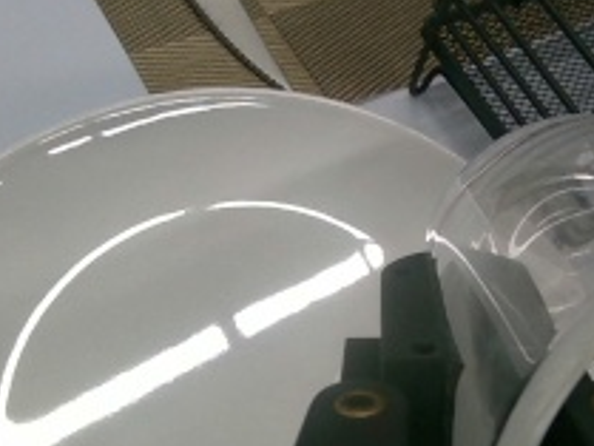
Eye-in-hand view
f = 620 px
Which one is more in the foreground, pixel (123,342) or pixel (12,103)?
Pixel (123,342)
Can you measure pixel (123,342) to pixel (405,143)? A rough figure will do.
10 cm
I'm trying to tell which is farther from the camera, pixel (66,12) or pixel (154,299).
Pixel (66,12)
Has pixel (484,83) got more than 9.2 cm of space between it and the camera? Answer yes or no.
Yes
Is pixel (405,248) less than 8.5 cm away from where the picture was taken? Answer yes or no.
No
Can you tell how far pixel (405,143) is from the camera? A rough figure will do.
20 cm
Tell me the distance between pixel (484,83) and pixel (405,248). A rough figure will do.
6 cm
